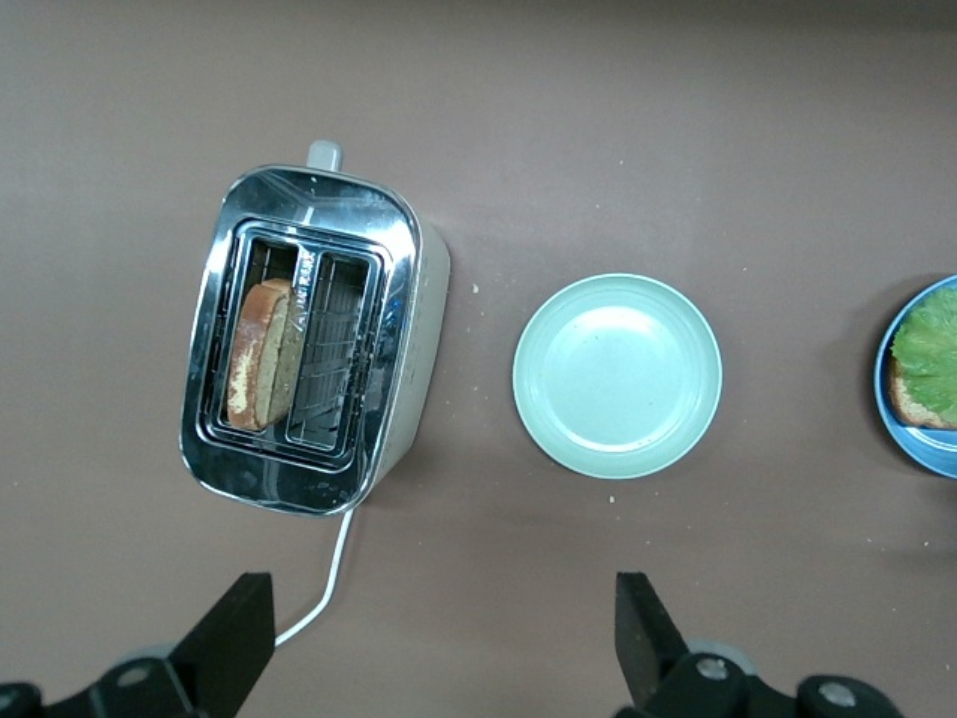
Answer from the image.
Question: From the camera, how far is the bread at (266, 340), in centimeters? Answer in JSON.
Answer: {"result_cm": 37.6}

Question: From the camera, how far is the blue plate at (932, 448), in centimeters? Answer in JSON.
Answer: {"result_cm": 54.9}

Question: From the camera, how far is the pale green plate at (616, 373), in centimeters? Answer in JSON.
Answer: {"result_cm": 57.4}

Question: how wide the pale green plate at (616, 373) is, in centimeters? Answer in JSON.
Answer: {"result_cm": 19.8}

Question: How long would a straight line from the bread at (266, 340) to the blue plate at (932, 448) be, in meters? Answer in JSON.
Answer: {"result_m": 0.604}

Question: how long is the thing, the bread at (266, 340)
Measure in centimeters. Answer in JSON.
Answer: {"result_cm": 10.3}

